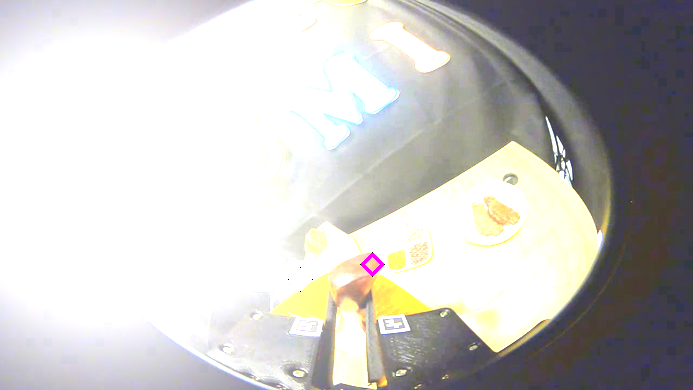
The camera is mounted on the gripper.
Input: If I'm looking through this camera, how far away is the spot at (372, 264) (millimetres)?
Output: 82
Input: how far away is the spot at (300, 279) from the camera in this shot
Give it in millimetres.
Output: 514
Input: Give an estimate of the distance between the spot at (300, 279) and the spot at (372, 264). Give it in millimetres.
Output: 538
